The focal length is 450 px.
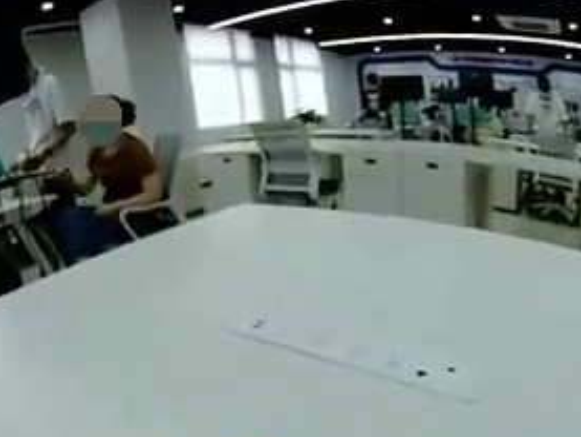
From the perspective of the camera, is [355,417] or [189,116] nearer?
[355,417]

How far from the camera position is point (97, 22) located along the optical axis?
3.93 metres

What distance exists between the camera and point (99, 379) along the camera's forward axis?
0.40 metres

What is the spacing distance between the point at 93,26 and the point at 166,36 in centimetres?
76.3

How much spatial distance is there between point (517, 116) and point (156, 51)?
4.04 metres

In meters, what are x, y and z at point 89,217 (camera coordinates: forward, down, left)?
(2.017, -0.032, 0.972)

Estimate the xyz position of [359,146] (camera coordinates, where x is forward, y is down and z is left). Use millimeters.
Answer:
(2748, -461, -440)

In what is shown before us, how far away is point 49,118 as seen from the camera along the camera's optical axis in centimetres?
225.4

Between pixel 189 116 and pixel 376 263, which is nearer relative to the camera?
pixel 376 263

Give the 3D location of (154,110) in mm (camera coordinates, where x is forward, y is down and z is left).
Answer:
(4194, -1116, 1289)

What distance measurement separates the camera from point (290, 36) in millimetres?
6257

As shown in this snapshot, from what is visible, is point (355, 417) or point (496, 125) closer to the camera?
point (355, 417)

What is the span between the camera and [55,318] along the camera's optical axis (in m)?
0.55

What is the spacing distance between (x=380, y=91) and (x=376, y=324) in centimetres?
489.6

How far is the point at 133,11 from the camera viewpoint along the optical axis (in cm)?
389.0

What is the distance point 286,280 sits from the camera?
0.64m

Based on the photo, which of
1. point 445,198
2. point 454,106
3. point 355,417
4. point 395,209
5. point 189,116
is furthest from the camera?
point 454,106

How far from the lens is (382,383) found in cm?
38.2

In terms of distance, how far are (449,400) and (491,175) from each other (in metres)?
2.96

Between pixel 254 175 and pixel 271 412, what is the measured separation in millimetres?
2912

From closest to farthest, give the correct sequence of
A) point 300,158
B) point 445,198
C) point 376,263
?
point 376,263, point 445,198, point 300,158

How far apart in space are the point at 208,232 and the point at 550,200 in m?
4.17

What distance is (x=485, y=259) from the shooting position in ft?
2.31
